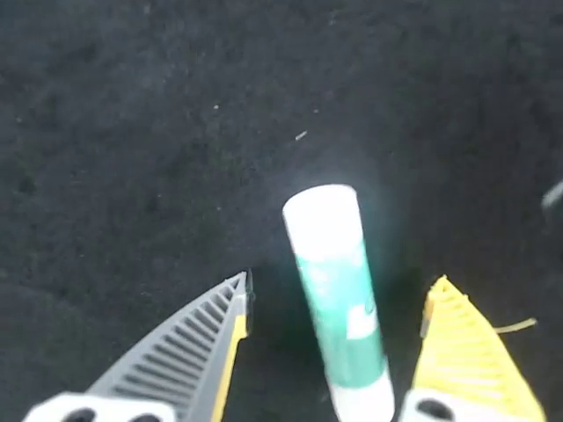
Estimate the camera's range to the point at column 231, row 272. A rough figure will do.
0.14 m

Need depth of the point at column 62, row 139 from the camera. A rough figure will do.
0.12 m

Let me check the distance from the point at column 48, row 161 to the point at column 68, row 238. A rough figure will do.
0.03 m

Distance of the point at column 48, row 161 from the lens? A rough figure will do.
0.12 m

